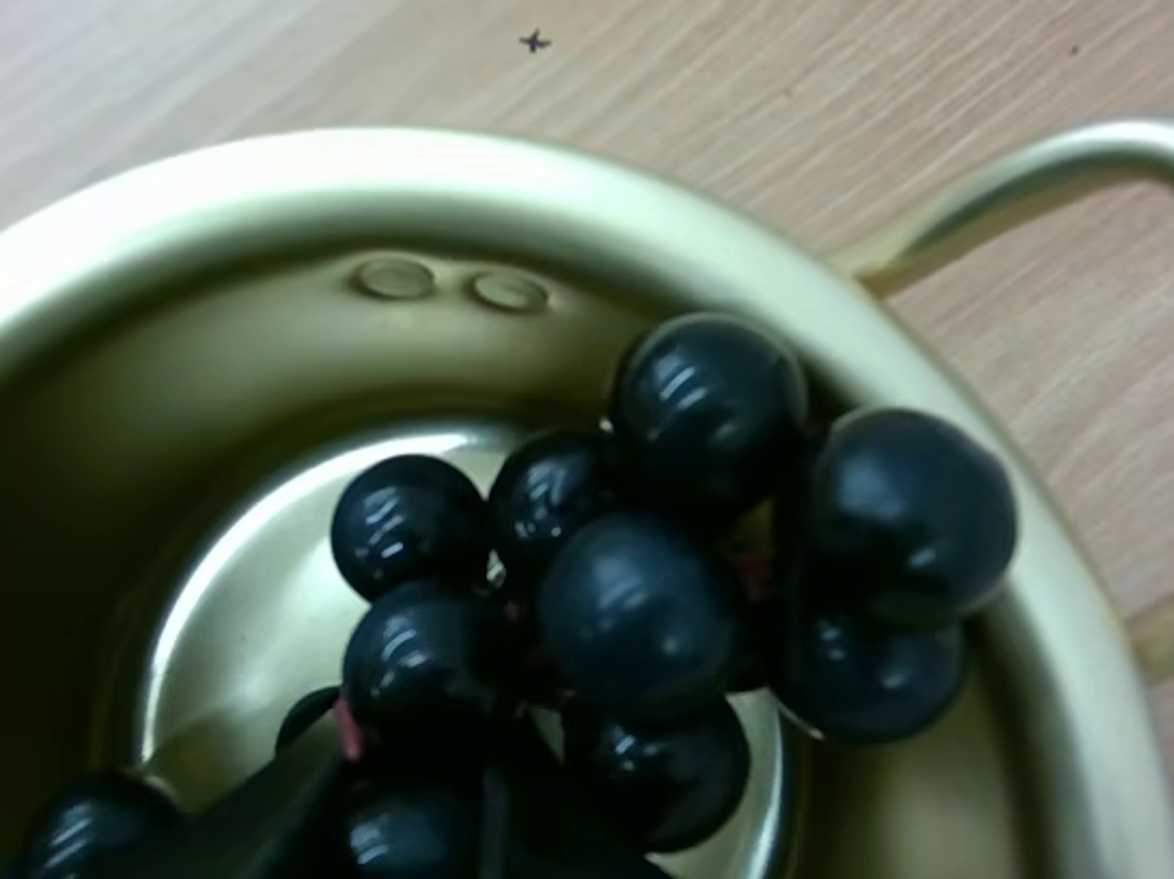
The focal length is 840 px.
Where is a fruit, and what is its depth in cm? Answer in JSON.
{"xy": [408, 522], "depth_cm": 10.4}
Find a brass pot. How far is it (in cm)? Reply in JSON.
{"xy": [98, 438], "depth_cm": 11.7}
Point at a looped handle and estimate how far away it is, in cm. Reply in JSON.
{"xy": [1078, 166], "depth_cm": 7.5}
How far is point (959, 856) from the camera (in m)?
0.097
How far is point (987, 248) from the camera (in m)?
0.157
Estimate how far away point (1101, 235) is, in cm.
15.6
